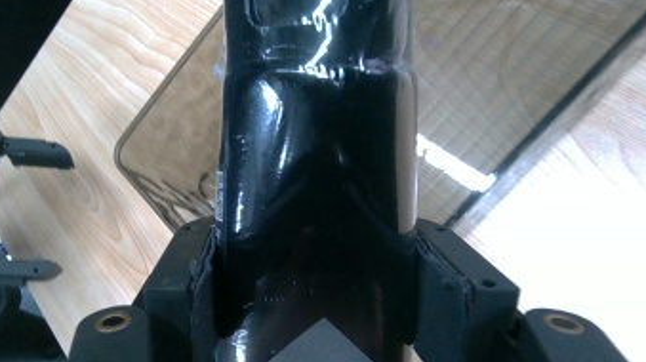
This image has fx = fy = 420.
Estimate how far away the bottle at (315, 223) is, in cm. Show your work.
Actual size ≈ 3.9 cm
Edges: (216, 220), (410, 227)
Size in the image = sqrt((410 - 216)^2 + (227 - 220)^2) = 194 px
Distance from the camera = focal length * actual size / size in the image = 420 * 3.9 / 194 = 8.4 cm
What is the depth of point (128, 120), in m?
0.330
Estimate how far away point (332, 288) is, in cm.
7.9
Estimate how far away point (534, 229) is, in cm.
20.1
